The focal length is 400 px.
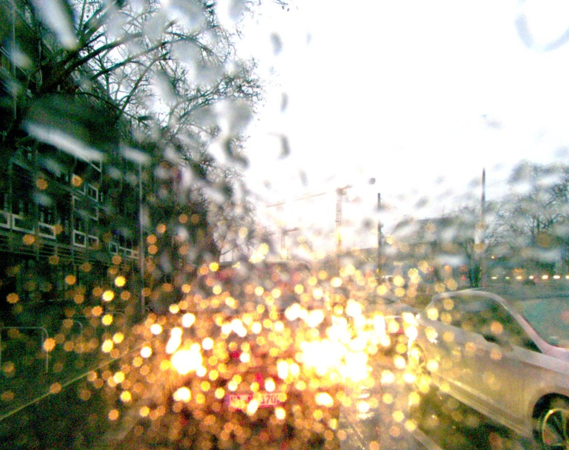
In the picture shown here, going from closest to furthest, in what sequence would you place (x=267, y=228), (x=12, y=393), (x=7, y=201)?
(x=12, y=393)
(x=7, y=201)
(x=267, y=228)

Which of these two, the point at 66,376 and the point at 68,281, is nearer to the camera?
the point at 66,376

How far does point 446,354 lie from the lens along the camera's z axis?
4.62 meters

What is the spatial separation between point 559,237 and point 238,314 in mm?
61776

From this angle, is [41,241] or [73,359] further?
[41,241]

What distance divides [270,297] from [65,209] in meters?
29.1

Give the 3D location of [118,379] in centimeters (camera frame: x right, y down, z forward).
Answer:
(-315, 292, 711)

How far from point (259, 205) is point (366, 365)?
43.9 m

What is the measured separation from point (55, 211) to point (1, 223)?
4.31 m

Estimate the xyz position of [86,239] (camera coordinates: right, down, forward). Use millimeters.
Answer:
(-15147, 1206, 30258)

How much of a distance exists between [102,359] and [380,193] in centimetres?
3330

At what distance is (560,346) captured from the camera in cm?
437

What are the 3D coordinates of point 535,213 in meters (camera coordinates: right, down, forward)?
(38.25, -1.19, 64.71)

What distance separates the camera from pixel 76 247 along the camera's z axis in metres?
28.5

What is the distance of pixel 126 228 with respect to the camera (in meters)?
40.8

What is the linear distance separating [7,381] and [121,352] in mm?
4043

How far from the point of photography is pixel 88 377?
23.6 feet

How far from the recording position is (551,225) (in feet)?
193

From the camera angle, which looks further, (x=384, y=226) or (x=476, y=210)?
(x=476, y=210)

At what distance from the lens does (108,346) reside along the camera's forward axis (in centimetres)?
1105

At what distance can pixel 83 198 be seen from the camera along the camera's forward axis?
30.3 m

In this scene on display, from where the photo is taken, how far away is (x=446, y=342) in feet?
15.6

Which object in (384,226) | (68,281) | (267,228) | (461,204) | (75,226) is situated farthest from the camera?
(461,204)
